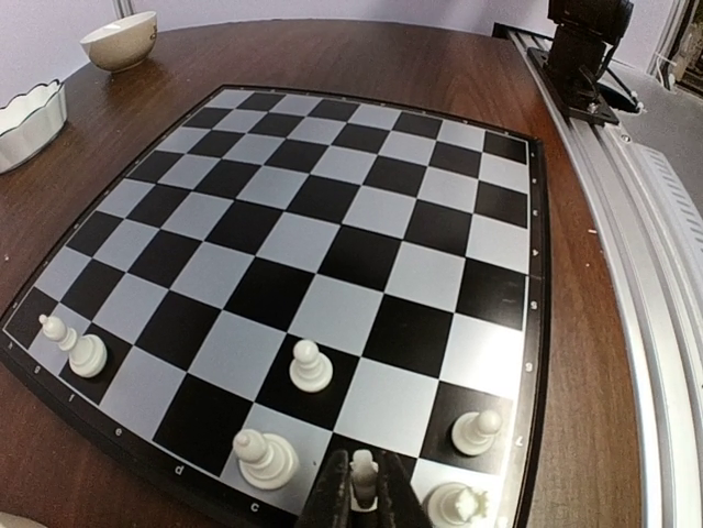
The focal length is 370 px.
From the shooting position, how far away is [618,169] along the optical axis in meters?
0.254

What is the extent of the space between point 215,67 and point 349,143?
26.3 centimetres

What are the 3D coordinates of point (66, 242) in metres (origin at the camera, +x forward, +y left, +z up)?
(0.176, 0.180, 0.020)

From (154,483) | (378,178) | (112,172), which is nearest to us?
(154,483)

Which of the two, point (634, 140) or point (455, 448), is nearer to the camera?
point (455, 448)

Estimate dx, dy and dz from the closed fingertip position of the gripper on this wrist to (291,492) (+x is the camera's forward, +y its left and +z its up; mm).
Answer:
(16, 25, -20)

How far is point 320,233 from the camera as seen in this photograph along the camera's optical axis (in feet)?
0.588

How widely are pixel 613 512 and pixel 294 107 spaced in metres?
0.315

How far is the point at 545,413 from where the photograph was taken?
0.141m

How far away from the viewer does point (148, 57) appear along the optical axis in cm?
41.8

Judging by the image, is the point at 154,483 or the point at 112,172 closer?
the point at 154,483

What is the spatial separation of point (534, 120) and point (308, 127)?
0.676 feet

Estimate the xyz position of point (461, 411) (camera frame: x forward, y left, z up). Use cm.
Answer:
(12.8, -3.7, -5.1)

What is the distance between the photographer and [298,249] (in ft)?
0.567

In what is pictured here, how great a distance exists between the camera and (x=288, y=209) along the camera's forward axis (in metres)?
0.189

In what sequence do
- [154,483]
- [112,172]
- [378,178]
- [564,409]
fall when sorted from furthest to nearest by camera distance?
[112,172]
[378,178]
[564,409]
[154,483]

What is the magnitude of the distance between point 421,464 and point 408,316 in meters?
0.061

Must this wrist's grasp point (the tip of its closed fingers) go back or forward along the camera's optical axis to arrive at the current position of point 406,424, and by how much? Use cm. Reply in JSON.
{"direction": "forward", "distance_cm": 3.2}

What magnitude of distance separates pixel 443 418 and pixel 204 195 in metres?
0.170

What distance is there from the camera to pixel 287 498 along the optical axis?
0.353 ft

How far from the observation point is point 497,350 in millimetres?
143

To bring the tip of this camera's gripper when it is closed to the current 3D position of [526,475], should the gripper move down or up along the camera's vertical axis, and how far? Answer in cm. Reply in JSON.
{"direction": "down", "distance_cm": 2.0}

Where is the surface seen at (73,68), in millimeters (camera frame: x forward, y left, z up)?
(449, 514, 367)

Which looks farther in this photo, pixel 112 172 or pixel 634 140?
pixel 634 140

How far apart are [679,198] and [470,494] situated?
0.317m

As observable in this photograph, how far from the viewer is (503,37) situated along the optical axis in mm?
509

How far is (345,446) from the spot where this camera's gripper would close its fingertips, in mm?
29
